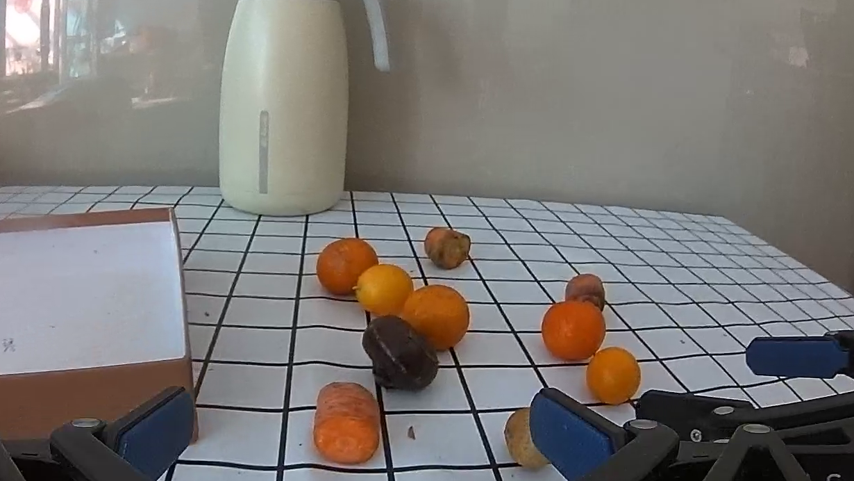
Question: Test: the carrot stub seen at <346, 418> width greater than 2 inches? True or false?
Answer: false

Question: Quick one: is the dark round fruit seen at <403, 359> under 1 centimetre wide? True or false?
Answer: false

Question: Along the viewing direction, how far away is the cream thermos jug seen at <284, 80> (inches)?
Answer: It's 18.0 inches away.

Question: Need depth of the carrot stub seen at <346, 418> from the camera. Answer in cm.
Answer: Roughly 20.8 centimetres.

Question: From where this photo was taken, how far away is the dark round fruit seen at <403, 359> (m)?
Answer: It's 0.250 metres away.

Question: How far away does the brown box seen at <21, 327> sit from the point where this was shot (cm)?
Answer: It's roughly 27.7 centimetres from the lens.

